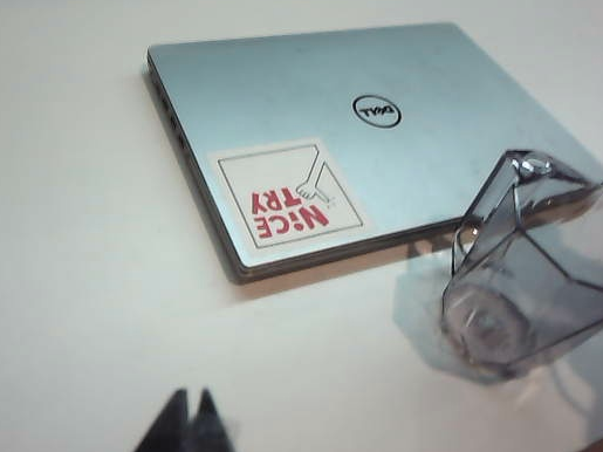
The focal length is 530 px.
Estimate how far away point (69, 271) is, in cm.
31.4
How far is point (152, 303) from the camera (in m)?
0.31
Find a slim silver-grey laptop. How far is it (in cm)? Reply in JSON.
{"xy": [333, 145], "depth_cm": 39.4}
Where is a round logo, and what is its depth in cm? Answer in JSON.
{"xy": [379, 113], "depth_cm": 43.0}
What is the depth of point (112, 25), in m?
0.49
